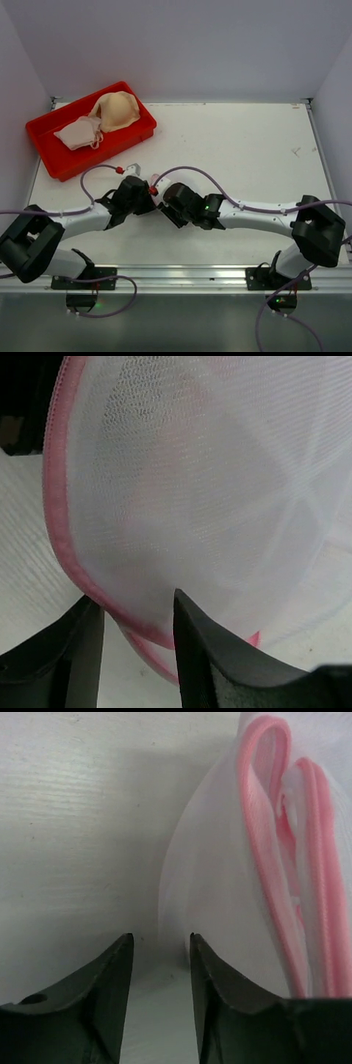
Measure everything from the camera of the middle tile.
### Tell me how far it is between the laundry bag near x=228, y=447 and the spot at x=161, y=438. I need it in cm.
~3.7 centimetres

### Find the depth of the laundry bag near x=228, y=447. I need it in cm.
~16.1 centimetres

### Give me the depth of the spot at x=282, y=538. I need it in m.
~0.207 metres

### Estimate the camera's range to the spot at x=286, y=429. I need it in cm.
~17.9 centimetres

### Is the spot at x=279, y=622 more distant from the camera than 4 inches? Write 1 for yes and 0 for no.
1

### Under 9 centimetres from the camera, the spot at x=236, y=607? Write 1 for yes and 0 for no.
0

